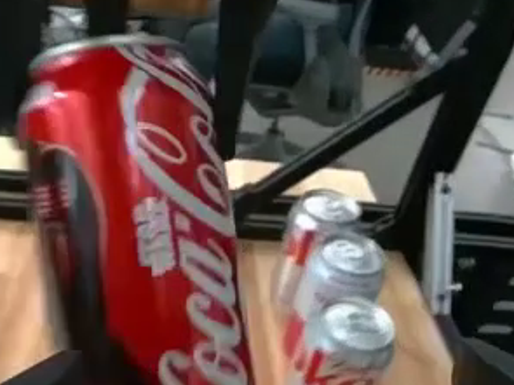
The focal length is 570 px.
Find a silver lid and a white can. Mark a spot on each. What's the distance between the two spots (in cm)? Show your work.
Silver lid: at (358, 323), depth ≈ 42.6 cm
White can: at (326, 211), depth ≈ 51.5 cm
Gap in the image plane ≈ 9.5 cm
Depth gap = 51.5 - 42.6 = 8.9 cm
Distance = √(gap in the image plane² + depth gap²) = √(9.5² + 8.9²) = 13.0 cm
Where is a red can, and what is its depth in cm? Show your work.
Pixel: (129, 183)
Opposite edges: (47, 256), (231, 221)
Span in pixels = √((231 - 47)² + (256 - 221)²) = 187 px
Actual span ≈ 5.4 cm
Depth = focal length · actual span / span in pixels = 570 · 5.4 / 187 = 16.5 cm
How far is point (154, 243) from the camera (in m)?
0.153
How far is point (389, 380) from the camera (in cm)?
51.9
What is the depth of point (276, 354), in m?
0.528
